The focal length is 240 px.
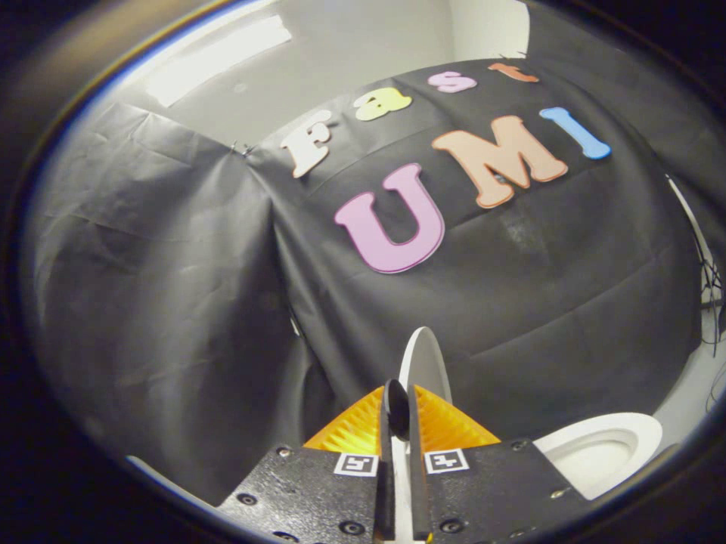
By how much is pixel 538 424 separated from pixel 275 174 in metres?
1.37

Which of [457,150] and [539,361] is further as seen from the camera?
[457,150]

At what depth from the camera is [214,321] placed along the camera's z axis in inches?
16.72

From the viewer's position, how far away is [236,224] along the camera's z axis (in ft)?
2.26

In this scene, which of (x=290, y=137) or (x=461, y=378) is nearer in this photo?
(x=461, y=378)

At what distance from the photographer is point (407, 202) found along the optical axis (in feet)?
2.05

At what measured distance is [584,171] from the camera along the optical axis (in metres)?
0.40

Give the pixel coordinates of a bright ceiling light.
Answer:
(216,60)

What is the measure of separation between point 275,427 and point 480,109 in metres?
1.11

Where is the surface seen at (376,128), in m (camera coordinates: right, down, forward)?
(0.024, -0.587, 0.727)

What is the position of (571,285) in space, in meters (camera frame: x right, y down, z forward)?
(0.474, 0.035, 0.408)

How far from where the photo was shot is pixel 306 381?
18.46 inches

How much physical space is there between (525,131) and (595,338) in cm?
70.4

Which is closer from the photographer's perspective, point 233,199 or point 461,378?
point 461,378

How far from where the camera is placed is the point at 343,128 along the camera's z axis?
2.660ft

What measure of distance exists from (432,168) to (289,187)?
0.55m

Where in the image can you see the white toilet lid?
(424, 361)

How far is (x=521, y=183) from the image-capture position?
1.598ft

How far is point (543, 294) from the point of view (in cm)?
43.8
